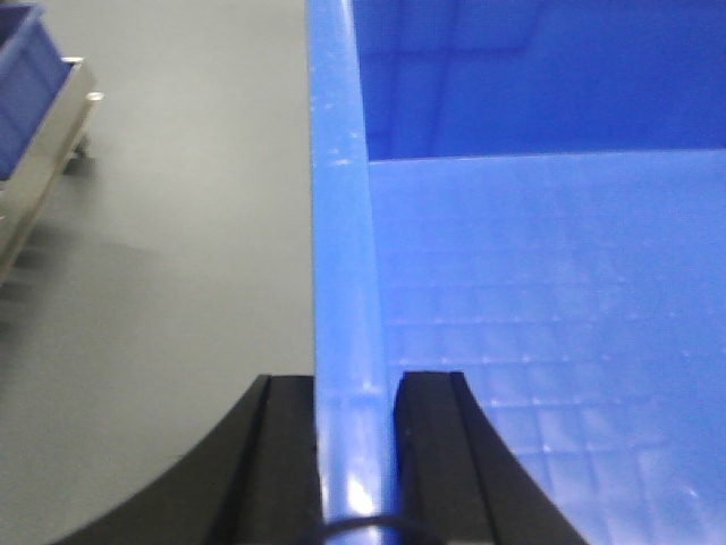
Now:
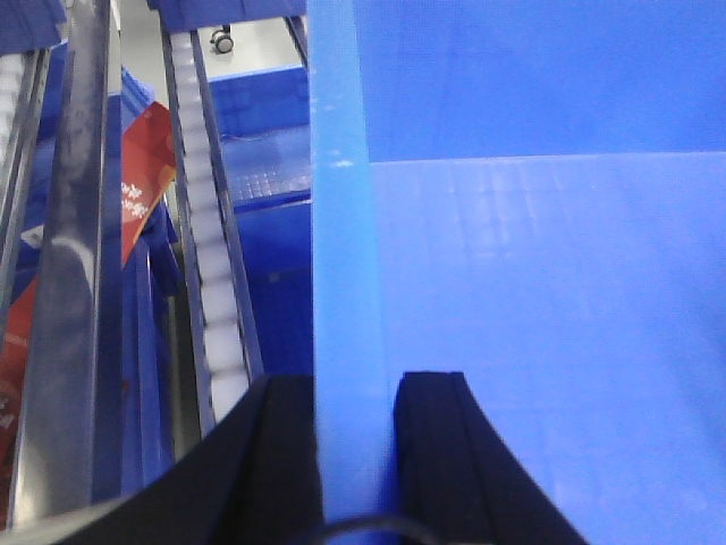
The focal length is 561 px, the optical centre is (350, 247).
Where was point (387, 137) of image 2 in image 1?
[387, 136]
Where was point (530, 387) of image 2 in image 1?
[529, 387]
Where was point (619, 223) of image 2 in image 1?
[619, 222]
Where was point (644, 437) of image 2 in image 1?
[644, 437]
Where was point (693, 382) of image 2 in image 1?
[693, 382]
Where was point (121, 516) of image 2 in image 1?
on the gripper
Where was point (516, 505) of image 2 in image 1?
on the gripper
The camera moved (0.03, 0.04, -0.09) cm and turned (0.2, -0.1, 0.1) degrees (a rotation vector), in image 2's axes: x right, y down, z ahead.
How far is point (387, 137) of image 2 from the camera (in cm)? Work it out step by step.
Match in image 1: (387, 136)
Lens distortion: small
Without the rotation = (387, 136) rotated by (-0.2, 0.1, -0.1) degrees = (388, 138)
Parallax in x = 388 - 387 = 1 px, too small to triangulate
Estimated depth ≈ 32.1 cm
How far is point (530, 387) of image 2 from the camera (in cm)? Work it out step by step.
Match in image 1: (529, 387)
Lens distortion: small
Without the rotation = (529, 387) rotated by (-0.2, 0.1, -0.1) degrees = (530, 389)
Parallax in y = 389 - 387 = 2 px, too small to triangulate
Estimated depth ≈ 27.3 cm
